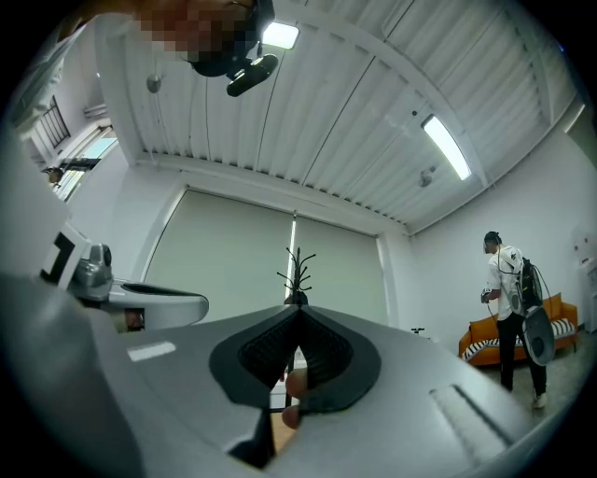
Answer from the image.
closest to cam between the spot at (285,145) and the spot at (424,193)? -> the spot at (285,145)
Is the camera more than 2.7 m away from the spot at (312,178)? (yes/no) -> no
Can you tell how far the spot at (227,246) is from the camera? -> about 1.62 m
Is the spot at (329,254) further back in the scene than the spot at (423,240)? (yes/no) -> no
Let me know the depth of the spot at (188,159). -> about 1.63 m
